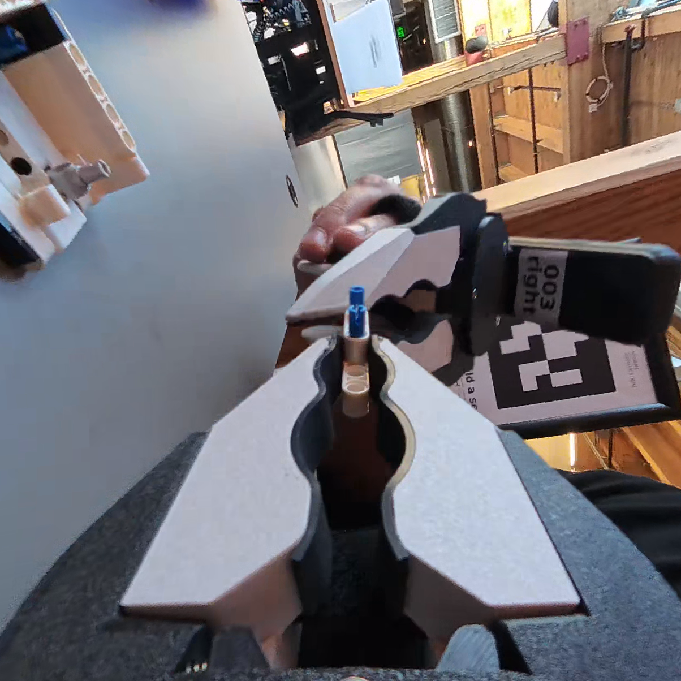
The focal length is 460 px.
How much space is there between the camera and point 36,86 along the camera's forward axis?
0.149 metres

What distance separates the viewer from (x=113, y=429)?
0.149 m

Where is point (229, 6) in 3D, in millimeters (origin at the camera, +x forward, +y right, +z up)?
(482, -103, 310)

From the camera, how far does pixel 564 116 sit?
17.006 feet

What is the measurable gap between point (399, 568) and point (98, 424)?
0.375ft

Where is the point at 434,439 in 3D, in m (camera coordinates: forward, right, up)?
(0.092, 0.020, -0.022)

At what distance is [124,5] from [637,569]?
30.9cm

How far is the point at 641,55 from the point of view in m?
4.410

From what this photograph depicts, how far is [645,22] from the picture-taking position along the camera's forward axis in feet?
12.723

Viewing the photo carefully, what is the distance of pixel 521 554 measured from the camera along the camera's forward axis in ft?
0.218

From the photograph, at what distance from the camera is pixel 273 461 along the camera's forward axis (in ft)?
0.285

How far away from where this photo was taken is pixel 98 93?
0.514ft

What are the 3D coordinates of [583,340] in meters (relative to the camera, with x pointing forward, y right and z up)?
(0.602, 0.329, -0.007)

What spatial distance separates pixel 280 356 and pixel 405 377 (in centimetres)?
29.7

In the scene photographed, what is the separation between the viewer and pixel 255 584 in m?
0.063

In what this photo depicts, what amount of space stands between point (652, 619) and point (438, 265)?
162 mm
